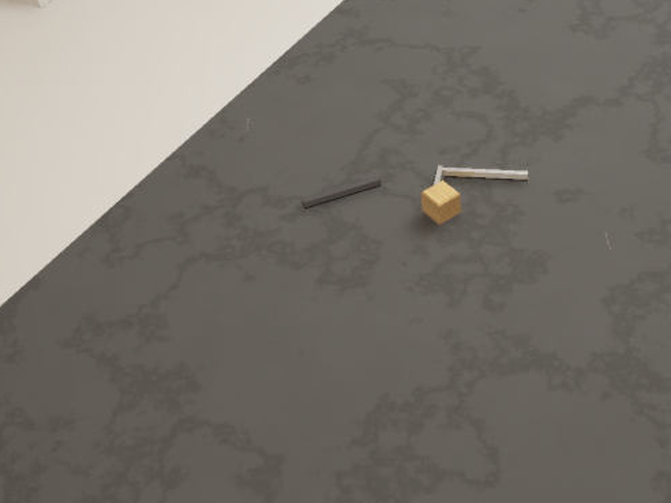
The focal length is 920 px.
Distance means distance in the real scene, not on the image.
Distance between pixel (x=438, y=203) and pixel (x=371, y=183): 83 mm
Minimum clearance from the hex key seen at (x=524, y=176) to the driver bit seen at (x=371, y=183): 47 mm
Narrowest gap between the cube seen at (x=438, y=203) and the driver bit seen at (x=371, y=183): 53 mm
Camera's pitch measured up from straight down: 46 deg
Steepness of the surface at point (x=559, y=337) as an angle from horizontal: 0 deg
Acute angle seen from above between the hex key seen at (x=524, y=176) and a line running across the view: 12 deg
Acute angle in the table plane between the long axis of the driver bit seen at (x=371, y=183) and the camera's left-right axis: 18 deg
